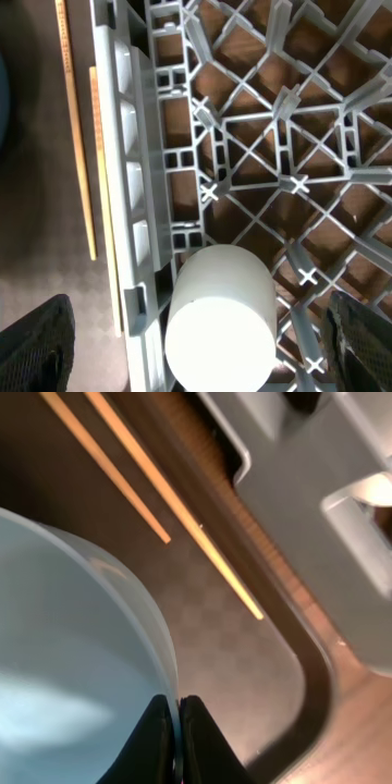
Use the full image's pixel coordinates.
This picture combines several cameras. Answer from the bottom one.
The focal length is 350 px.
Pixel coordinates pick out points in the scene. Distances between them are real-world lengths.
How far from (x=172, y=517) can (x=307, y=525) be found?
7.5 centimetres

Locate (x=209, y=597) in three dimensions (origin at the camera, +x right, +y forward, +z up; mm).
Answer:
(8, 213, -5)

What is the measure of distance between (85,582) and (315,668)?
0.161 metres

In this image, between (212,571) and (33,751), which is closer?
(33,751)

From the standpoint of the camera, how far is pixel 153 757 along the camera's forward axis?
0.206 feet

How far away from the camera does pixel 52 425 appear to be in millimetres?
194

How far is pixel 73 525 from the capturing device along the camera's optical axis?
196mm

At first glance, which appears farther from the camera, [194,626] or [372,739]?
[372,739]

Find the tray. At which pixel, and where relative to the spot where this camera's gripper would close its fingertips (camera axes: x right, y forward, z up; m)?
[235, 653], offset (0.031, 0.121, -0.006)

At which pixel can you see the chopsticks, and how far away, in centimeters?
[107, 466], 19.8 centimeters

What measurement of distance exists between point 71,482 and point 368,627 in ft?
0.615

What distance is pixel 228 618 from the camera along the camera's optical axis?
0.215 metres

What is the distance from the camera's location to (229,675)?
0.215m

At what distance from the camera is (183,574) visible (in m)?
0.210

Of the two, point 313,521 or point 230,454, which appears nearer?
point 313,521

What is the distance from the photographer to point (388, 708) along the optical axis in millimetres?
244

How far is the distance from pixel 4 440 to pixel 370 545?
198 millimetres

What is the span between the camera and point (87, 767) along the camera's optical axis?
134 mm

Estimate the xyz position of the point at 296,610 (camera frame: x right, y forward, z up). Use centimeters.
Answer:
(5.9, 21.4, -1.3)
